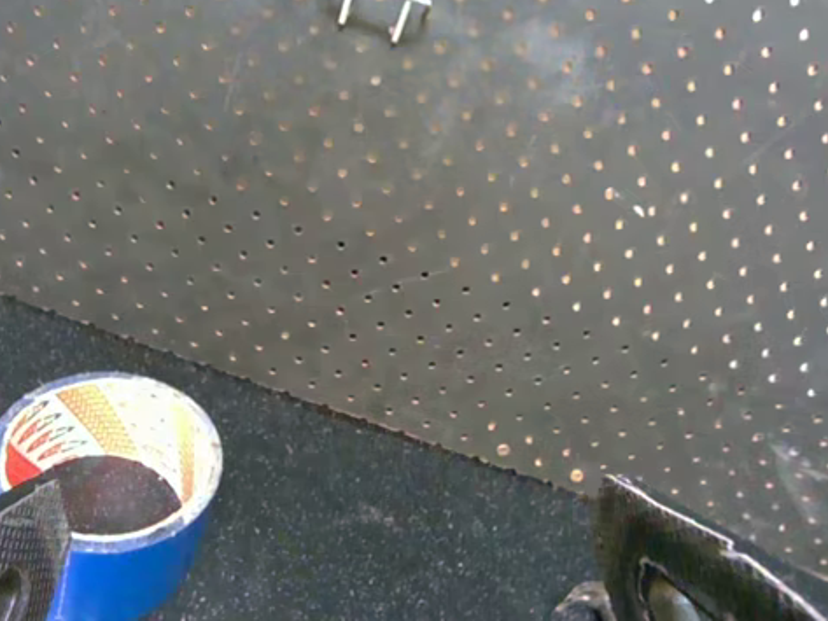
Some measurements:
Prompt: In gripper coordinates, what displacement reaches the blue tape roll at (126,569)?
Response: 2.9 in to the left, 3.9 in down and 2.3 in forward

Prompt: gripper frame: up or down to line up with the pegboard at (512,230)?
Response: down

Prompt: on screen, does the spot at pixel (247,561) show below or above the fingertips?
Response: below

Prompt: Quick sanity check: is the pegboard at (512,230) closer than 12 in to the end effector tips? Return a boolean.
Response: true

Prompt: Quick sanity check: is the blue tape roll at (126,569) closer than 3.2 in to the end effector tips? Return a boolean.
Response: false

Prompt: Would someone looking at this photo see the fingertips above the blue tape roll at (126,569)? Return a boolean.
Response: true

